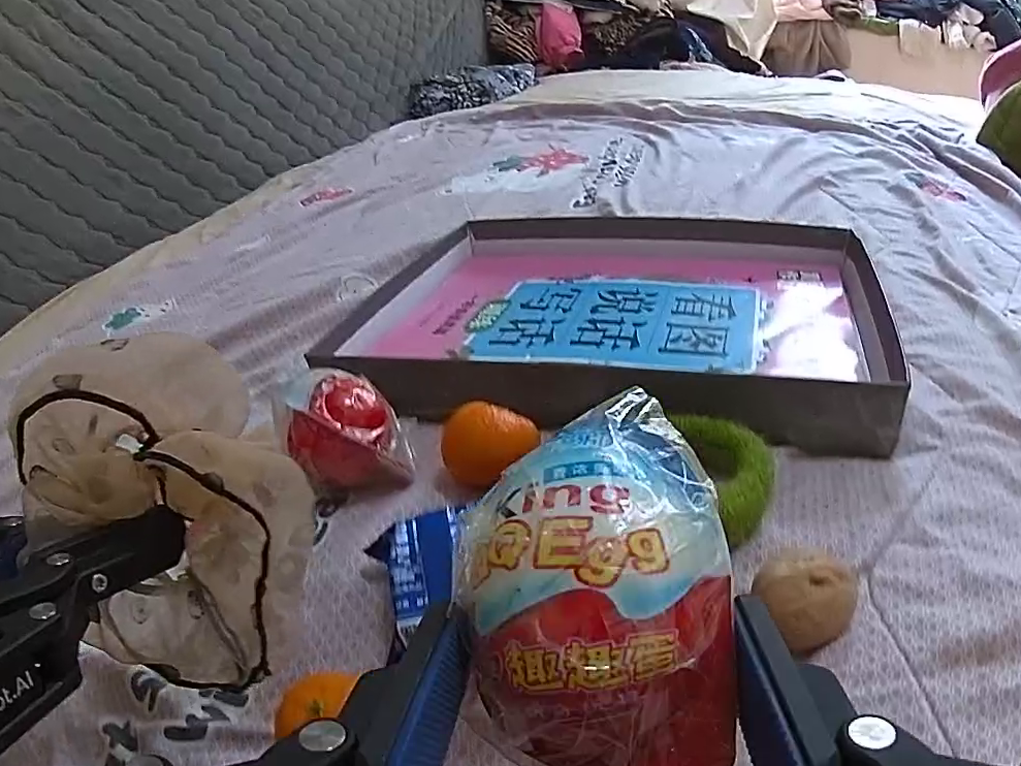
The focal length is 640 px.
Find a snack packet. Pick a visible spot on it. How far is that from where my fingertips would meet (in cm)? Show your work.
Where the fingertips would meet: pixel (604, 624), depth ≈ 12.9 cm
Snack packet: pixel (596, 563), depth ≈ 9.8 cm
Ahead = object depth - fingertip depth = 9.8 - 12.9 = -3.1 cm
Right of the fingertips ≈ -0.2 cm
Down from the fingertips ≈ -1.9 cm
Distance = √(ahead² + right² + down²) = √((-3.1)² + (-0.2)² + (-1.9)²) = 3.6 cm
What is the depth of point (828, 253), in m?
0.421
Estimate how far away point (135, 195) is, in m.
0.653
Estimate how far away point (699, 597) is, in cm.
10.0
